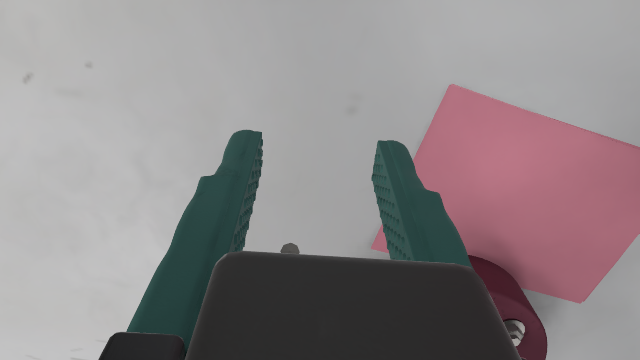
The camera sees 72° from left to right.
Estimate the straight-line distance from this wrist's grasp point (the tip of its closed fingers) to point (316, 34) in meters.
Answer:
0.146

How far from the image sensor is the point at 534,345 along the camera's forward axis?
36.6 cm

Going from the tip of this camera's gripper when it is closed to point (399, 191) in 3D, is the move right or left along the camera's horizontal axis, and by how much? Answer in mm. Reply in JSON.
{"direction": "right", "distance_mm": 24}

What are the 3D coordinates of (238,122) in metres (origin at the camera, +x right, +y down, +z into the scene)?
(-0.059, -0.041, 0.315)

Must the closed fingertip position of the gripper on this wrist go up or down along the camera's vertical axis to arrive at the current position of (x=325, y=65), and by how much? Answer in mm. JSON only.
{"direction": "up", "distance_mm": 68}

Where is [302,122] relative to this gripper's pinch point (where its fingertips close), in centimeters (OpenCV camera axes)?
(-1.2, -3.2, 14.7)

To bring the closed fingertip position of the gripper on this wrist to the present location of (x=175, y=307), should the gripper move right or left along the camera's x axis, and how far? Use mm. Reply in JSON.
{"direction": "left", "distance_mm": 27}

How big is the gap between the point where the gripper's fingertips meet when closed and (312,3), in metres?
0.150

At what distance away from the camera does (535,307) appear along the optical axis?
1.338ft

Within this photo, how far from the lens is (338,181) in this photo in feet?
1.114

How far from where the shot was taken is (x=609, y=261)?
38.1 centimetres

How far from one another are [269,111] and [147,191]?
0.386 feet

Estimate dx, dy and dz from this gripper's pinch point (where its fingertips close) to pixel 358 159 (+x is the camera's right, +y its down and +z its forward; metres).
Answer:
(0.030, -0.006, 0.162)

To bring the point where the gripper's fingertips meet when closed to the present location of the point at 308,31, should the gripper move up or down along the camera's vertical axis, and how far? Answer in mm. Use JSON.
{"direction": "up", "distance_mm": 87}

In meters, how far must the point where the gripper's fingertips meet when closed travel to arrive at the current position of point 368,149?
0.163

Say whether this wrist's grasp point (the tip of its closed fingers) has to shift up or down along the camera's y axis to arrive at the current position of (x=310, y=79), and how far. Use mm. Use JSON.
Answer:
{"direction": "up", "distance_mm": 60}

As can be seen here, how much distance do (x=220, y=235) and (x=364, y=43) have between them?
218mm

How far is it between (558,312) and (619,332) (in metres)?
0.073

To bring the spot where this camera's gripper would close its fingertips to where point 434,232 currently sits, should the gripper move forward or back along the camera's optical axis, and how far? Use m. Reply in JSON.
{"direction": "back", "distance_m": 0.056}

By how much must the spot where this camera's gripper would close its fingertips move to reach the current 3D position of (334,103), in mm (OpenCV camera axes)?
(11, -45, 141)
